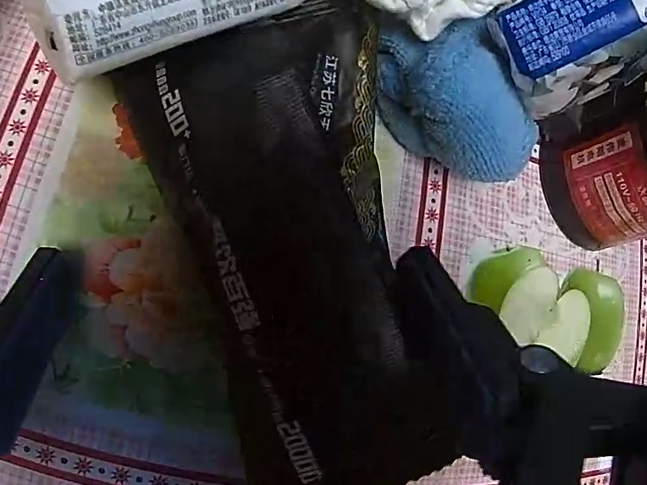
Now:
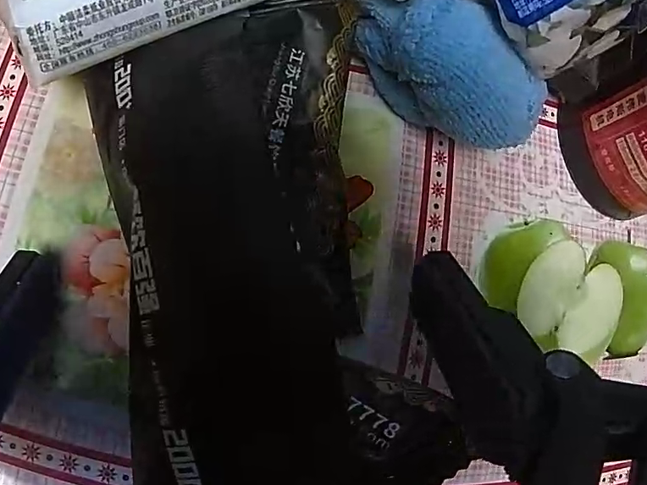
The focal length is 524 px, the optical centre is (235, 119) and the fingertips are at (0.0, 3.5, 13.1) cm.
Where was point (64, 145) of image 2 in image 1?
[86, 154]
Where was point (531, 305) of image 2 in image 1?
[510, 324]
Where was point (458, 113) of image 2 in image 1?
[463, 150]
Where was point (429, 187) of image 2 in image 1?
[424, 212]
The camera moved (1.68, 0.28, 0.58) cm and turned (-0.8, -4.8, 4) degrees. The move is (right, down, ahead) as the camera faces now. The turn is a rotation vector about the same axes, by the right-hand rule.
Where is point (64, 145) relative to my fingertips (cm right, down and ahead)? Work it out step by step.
In image 1: (86, 154)
Lens distortion: small
Without the rotation = (86, 154) rotated by (0.8, 4.8, -4) degrees = (135, 155)
Disparity in x = 135 - 64 = 71 px
Pixels from centre = 135 - 235 = -100 px
Depth = (focal length * move right - pixels from centre * move ahead) / disparity = (524 * 1.68 - (-100) * 0.58) / 71 = (880.32 - (-58)) / 71 = 938.32 / 71 = 13.2 cm
Right of the camera ≈ -4.5 cm
Down from the camera ≈ 0.7 cm
From the fingertips = (right, down, depth) - fingertips = (-4.5, 0.7, 13.2) - (0.0, 3.5, 13.1) = (-4.5, -2.8, 0.1) cm
Between the fingers? no
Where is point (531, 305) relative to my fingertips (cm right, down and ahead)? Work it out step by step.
In image 1: (510, 324)
Lens distortion: too large to triangulate
Depth ≈ 12.6 cm
Right of the camera ≈ 8.5 cm
Down from the camera ≈ 5.4 cm
From the fingertips = (right, down, depth) - fingertips = (8.5, 5.4, 12.6) - (0.0, 3.5, 13.1) = (8.5, 1.9, -0.5) cm
Between the fingers? no
